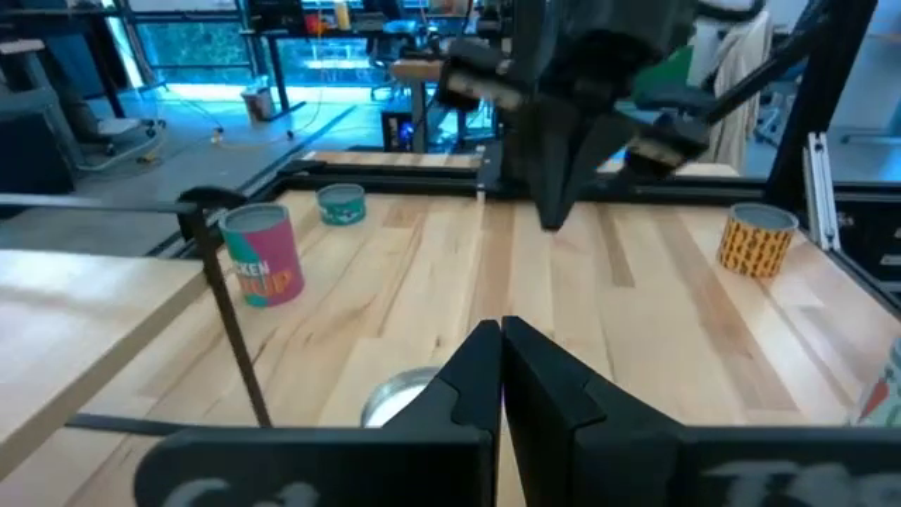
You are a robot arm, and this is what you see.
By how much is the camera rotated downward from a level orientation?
Approx. 31°
